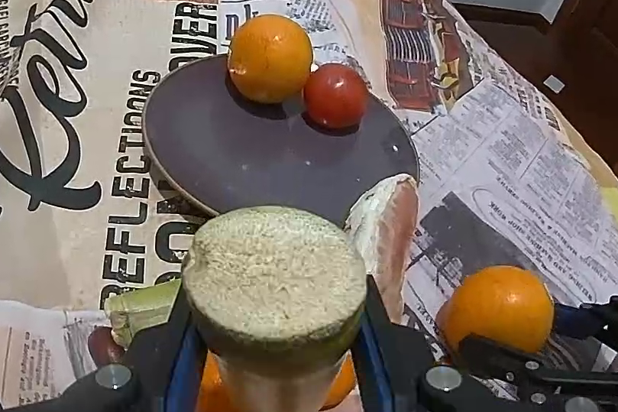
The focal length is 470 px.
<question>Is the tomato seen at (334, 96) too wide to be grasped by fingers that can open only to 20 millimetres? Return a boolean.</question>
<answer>true</answer>
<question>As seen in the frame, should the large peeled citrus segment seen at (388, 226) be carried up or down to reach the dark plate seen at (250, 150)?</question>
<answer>up</answer>
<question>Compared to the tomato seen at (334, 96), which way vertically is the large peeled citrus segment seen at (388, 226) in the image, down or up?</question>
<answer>down</answer>
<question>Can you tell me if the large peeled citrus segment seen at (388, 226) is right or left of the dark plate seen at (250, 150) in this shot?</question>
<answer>right</answer>
